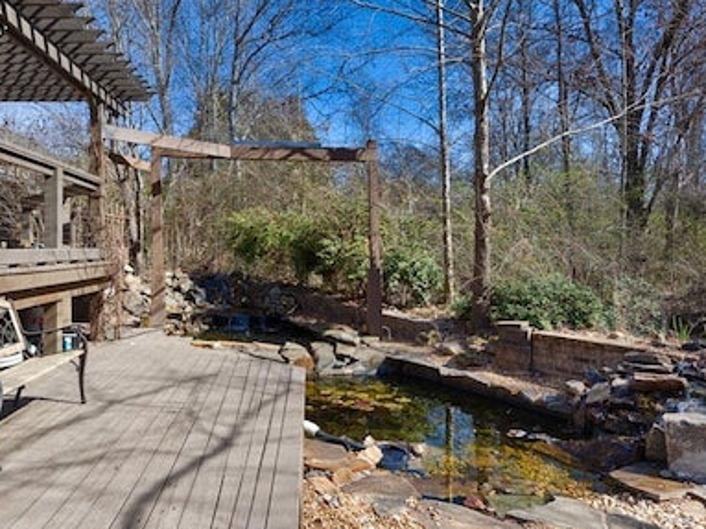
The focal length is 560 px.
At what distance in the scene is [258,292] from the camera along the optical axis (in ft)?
37.5

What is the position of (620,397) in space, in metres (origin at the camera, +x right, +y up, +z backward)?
(2.27, -1.13, -5.07)

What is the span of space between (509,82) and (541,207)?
365 centimetres

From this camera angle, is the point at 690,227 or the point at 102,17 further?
the point at 102,17

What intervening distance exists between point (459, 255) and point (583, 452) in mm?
5273

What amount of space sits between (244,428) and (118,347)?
2744mm

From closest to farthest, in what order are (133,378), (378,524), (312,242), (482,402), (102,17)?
1. (378,524)
2. (133,378)
3. (482,402)
4. (312,242)
5. (102,17)

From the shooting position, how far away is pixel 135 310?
380 inches

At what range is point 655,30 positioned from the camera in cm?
1060

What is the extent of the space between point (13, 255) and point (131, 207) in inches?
326

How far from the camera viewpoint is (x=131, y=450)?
2.81 metres

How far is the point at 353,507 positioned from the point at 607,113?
413 inches

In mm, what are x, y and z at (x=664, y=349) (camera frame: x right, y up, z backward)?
(3024, -818, -5788)

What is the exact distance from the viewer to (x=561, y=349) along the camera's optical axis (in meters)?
6.53

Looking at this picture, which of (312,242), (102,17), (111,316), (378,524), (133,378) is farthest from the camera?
(102,17)

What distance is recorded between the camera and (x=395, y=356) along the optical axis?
292 inches

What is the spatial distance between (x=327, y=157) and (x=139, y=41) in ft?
26.6

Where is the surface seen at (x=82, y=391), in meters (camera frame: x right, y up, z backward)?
(-1.73, -0.81, -3.49)

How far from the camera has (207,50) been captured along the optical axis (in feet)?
49.1

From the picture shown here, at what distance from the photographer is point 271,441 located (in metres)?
3.02

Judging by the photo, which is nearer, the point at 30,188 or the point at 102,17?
the point at 30,188

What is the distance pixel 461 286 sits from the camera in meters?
9.23
